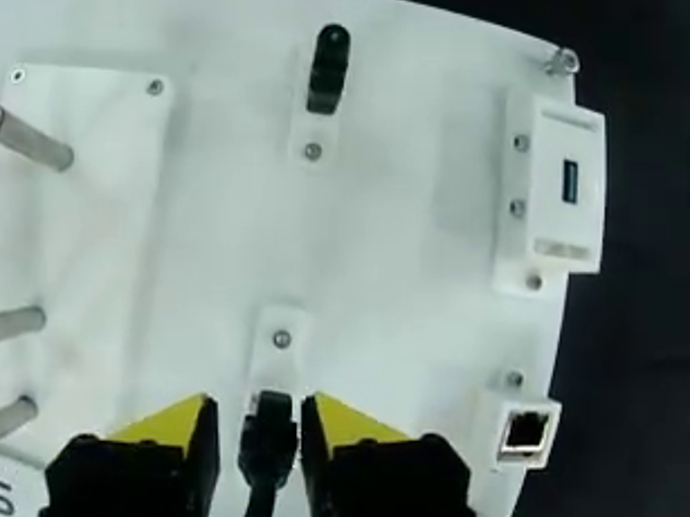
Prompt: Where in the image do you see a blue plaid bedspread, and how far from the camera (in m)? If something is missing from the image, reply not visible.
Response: not visible

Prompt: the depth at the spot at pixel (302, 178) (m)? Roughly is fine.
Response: 0.14 metres or so.

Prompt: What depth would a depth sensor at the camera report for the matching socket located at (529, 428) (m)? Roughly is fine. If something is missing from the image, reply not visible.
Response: About 0.13 metres from the camera.

